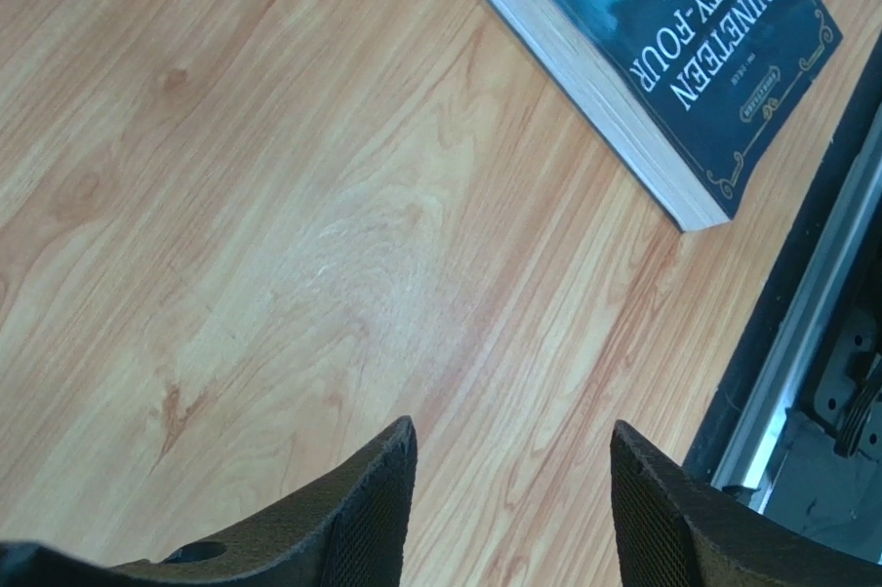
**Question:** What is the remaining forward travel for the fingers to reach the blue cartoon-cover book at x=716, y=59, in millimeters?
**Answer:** 205

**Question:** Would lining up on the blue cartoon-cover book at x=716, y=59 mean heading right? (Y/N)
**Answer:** Y

